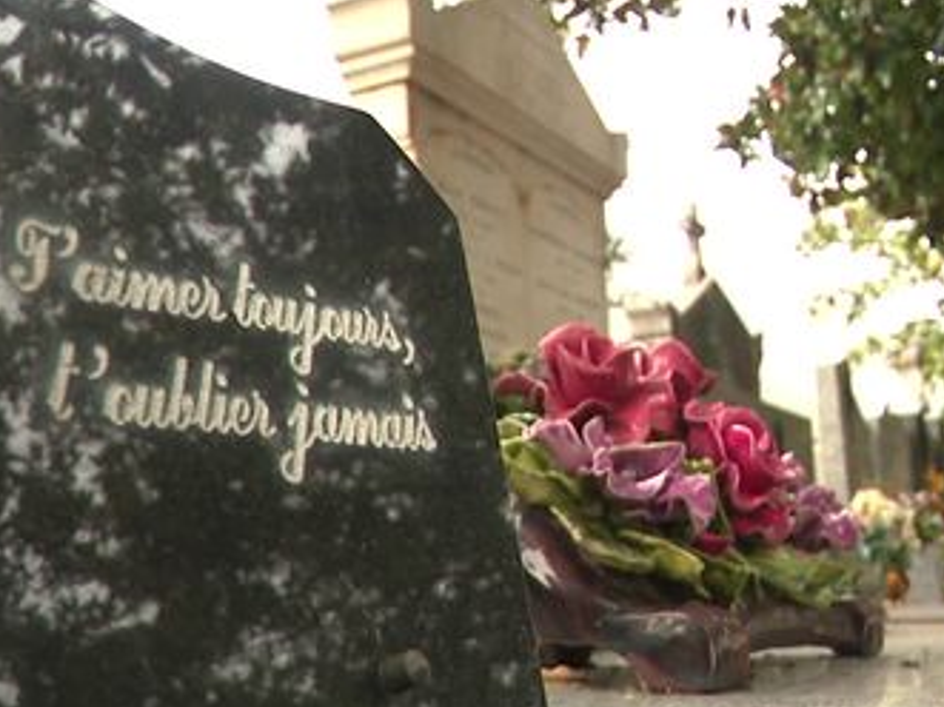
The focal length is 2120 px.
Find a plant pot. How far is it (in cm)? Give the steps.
Pixel: (668, 622)
Endpoints: (526, 591), (879, 654)
Size in the image = sqrt((879 - 526)^2 + (654 - 591)^2) = 359 px
Actual size: about 19.7 cm
Distance = focal length * actual size / size in the image = 2120 * 19.7 / 359 = 116.3 cm
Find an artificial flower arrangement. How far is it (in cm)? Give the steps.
Pixel: (668, 477)
Endpoints: (500, 372), (857, 597)
Size in the image = sqrt((857 - 500)^2 + (597 - 372)^2) = 422 px
Actual size: about 24.2 cm
Distance = focal length * actual size / size in the image = 2120 * 24.2 / 422 = 121.6 cm
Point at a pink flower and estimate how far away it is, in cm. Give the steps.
Pixel: (620, 383)
Endpoints: (543, 363), (691, 397)
Size in the image = sqrt((691 - 543)^2 + (397 - 363)^2) = 152 px
Actual size: about 8.8 cm
Distance = focal length * actual size / size in the image = 2120 * 8.8 / 152 = 122.7 cm
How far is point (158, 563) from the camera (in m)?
0.64
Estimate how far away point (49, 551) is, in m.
0.62
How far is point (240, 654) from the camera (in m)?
0.65
